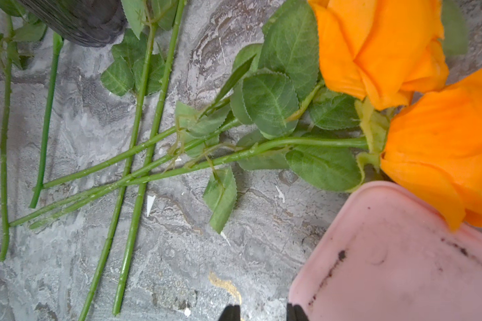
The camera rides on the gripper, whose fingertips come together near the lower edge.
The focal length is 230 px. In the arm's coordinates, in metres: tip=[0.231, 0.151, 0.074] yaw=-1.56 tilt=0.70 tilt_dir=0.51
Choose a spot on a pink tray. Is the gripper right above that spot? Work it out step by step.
Pink tray: pixel (444, 303)
Spot straight below the gripper: (290, 291)
Gap right in the picture ≈ 0.072 m
Gap up in the picture ≈ 0.003 m
Picture right, in the arm's axes = (cos(yaw), sin(yaw)) = (cos(-1.56), sin(-1.56)) = (0.011, -1.000)
Picture up, in the arm's axes = (-sin(yaw), cos(yaw)) = (1.000, 0.011)
Move = gap right * picture right + gap up * picture up = 0.072 * (0.011, -1.000) + 0.003 * (1.000, 0.011) = (0.004, -0.072) m
Goal = tip + move = (0.231, 0.151) + (0.004, -0.072) = (0.235, 0.079) m
Length of the move = sqrt(0.004^2 + (-0.072)^2) = 0.072 m
Lined up (within 0.02 m)? 0.072 >= 0.02, so no
